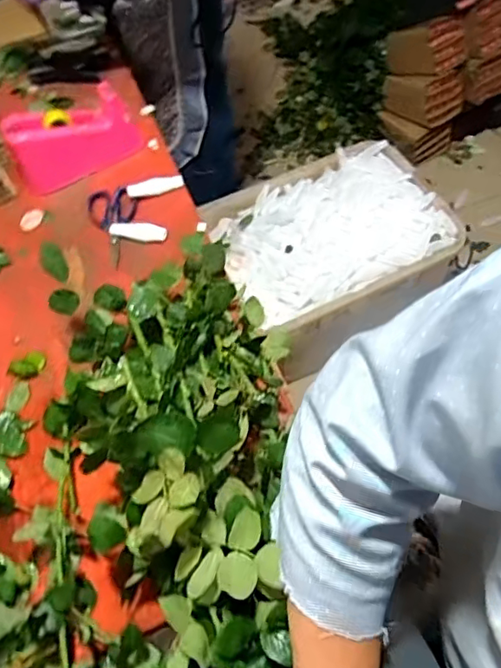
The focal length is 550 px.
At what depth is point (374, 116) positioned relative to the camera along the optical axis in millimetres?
2145

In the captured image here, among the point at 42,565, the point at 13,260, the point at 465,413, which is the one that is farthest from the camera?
the point at 13,260

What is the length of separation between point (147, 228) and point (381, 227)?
782 mm

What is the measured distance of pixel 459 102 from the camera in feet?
6.605

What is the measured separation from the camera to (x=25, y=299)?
847 mm

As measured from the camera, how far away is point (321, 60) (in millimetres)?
2279

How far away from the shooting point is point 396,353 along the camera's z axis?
0.270m

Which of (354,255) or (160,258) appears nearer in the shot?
(160,258)

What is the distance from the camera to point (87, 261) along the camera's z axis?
87.0 centimetres

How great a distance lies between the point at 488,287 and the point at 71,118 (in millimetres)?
871

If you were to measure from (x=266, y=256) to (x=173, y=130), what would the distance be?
1.256 ft

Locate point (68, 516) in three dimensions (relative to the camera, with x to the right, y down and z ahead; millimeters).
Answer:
(-204, 211, 627)

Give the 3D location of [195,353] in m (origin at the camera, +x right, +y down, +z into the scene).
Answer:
(-0.066, 0.028, 0.708)

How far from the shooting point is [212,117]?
146.3cm

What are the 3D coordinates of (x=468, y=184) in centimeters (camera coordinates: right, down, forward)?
(81.1, -54.2, 198.9)

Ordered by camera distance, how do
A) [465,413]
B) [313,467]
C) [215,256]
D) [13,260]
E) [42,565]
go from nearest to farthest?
[465,413], [313,467], [42,565], [215,256], [13,260]

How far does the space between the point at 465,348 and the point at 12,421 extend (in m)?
0.631

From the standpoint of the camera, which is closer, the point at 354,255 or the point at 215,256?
the point at 215,256

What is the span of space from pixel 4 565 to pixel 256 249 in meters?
1.035

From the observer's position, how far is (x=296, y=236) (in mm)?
1454

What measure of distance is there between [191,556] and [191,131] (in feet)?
3.835

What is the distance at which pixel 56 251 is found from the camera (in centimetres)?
67.6
